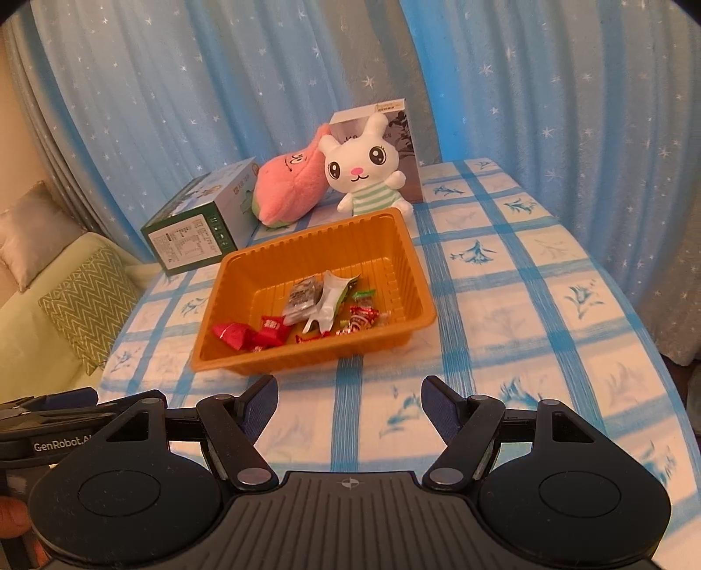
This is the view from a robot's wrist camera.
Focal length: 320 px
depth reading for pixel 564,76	17.8 in
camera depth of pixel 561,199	25.8 in
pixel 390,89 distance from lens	23.1 in
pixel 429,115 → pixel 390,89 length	4.4 in
